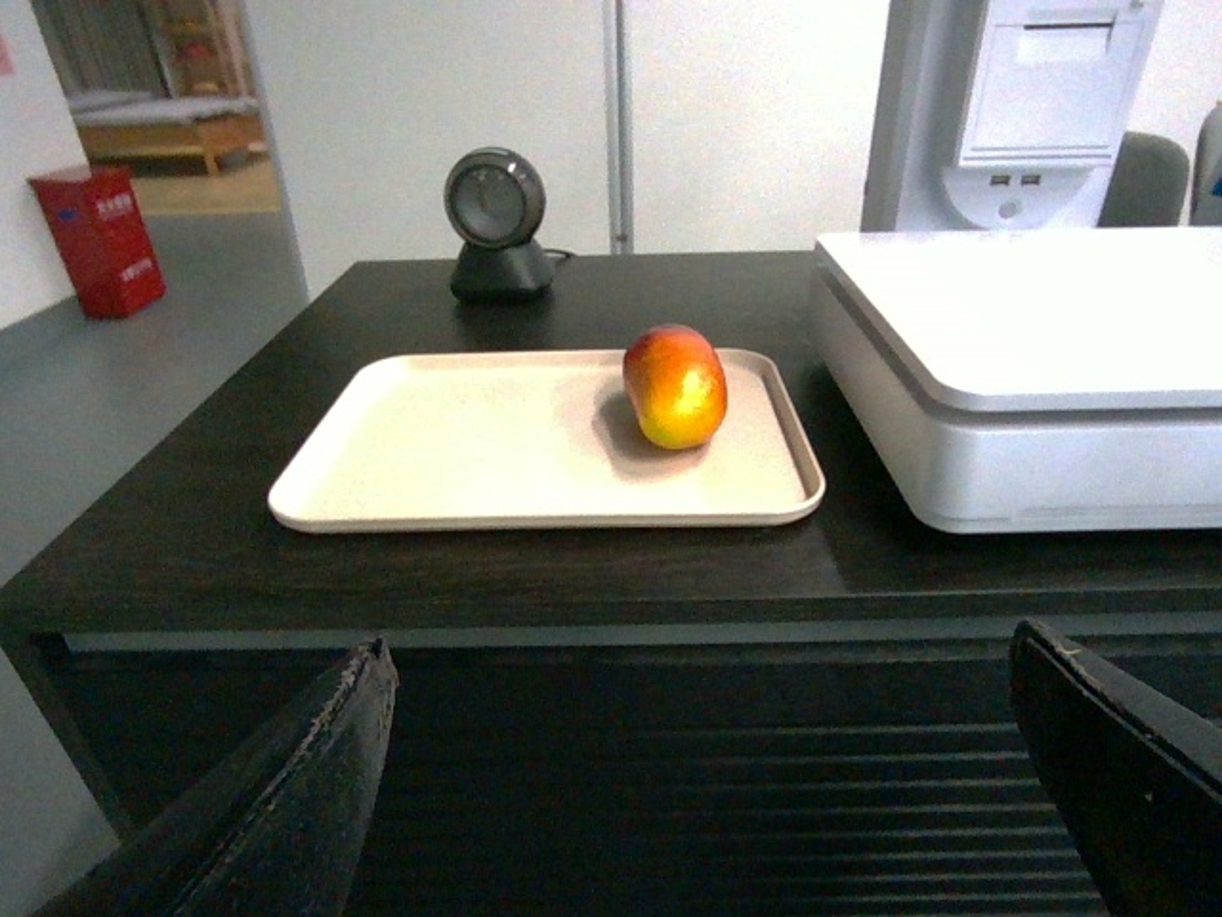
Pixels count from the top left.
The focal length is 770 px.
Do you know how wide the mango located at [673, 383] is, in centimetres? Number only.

5.9

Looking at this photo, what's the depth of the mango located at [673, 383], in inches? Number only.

17.4

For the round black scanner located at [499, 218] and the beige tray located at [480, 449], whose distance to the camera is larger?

round black scanner

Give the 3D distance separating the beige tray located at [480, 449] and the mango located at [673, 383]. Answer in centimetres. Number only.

12.7

